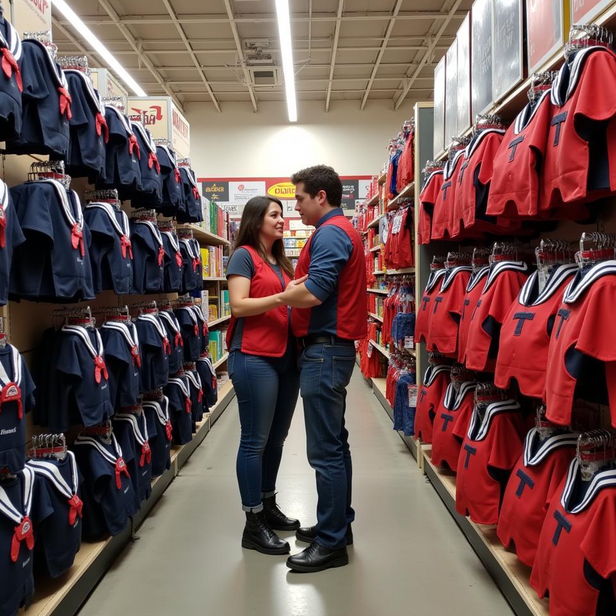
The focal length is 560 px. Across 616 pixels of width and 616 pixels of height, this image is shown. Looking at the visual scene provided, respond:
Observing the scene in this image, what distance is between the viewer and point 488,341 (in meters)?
2.32

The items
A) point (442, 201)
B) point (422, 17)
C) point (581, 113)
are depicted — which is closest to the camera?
point (581, 113)

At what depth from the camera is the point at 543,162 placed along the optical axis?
5.96 ft

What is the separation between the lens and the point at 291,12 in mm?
8742

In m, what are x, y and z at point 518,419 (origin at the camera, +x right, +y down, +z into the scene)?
(0.94, 0.50, 2.46)

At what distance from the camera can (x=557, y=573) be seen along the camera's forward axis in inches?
66.1

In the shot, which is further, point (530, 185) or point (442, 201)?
point (442, 201)

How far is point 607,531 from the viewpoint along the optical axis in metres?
1.54

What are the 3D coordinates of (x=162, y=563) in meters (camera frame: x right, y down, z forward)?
(-0.69, 1.21, 2.63)

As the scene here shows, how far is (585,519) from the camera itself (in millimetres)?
1611

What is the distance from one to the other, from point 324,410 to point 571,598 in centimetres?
115

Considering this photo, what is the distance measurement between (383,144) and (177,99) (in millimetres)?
4705

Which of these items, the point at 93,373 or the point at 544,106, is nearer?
the point at 544,106

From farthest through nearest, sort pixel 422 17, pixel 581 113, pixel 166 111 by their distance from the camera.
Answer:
pixel 422 17, pixel 166 111, pixel 581 113

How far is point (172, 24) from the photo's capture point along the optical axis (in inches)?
358

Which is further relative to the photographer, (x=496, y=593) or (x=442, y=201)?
(x=442, y=201)

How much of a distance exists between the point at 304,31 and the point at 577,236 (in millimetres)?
8225

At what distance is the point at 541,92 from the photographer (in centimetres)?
202

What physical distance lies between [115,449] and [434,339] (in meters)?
1.72

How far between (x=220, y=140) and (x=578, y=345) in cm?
1211

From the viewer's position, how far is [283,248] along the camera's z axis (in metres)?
2.95

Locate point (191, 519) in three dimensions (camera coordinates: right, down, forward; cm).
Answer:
(-66, 120, 314)

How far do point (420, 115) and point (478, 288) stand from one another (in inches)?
71.9
